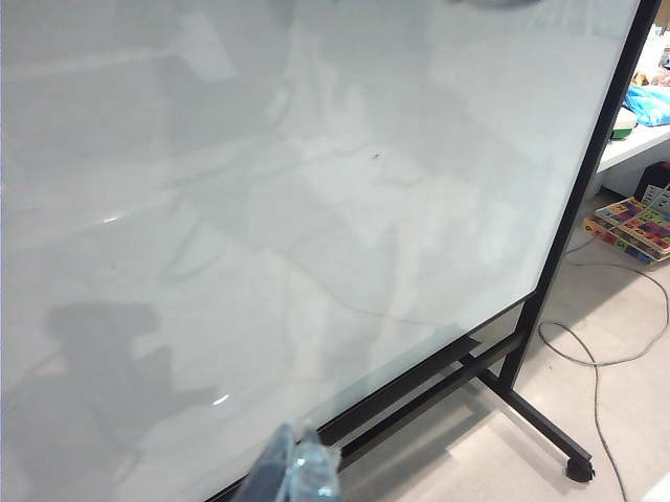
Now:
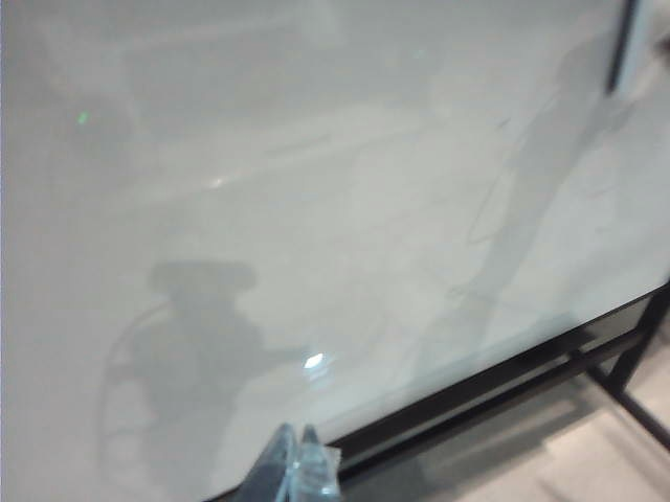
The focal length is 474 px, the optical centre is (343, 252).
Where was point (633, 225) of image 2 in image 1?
[500, 241]
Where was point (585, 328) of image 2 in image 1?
[471, 336]
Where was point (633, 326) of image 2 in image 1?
[514, 329]
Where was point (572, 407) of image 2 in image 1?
[469, 412]
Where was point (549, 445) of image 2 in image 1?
[452, 451]
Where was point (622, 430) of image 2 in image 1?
[514, 427]
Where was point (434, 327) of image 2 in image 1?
[337, 349]
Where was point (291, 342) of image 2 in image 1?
[195, 379]
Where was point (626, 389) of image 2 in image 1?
[513, 390]
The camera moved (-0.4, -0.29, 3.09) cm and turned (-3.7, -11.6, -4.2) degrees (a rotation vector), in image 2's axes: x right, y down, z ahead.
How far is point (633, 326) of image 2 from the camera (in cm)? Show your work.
In image 1: (514, 329)
Lens distortion: small
Corrected for the turn = (514, 329) rotated by (3.7, 11.6, 4.2) degrees = (624, 321)
Parallax in x = 624 − 633 = -9 px, too small to triangulate
Estimated depth ≈ 111.3 cm
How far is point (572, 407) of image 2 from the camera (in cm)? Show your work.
In image 1: (469, 412)
Lens distortion: small
Corrected for the turn = (469, 412) rotated by (3.7, 11.6, 4.2) degrees = (563, 402)
Parallax in x = 563 − 572 = -9 px, too small to triangulate
Estimated depth ≈ 129.0 cm
